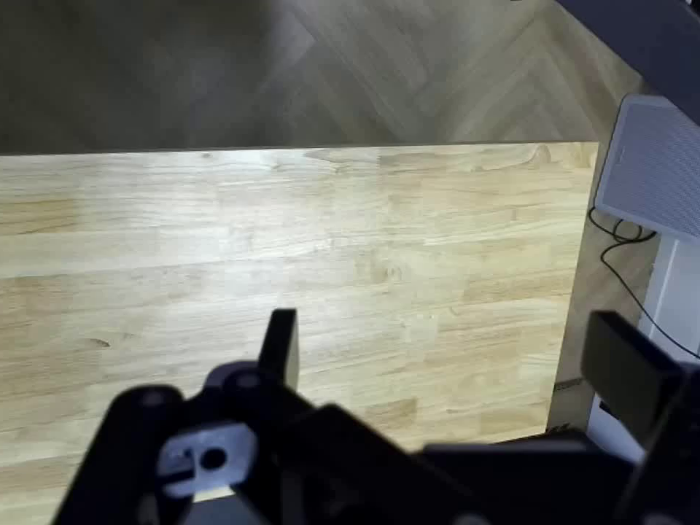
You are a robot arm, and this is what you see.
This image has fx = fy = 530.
When you look at this picture and think about how far things are from the camera, which would you say is nearer, pixel (449, 402) or pixel (305, 284)?
A) pixel (449, 402)
B) pixel (305, 284)
=> B
How far away from the viewer does pixel (465, 262) sit?
A) 0.791 m
B) 0.360 m
C) 1.736 m
=> A
Give me the range from the camera to pixel (603, 329).
A) 0.150 m
B) 0.311 m
=> A
quick check: pixel (391, 319) or pixel (143, 155) closer to cam?
A) pixel (143, 155)
B) pixel (391, 319)
=> A
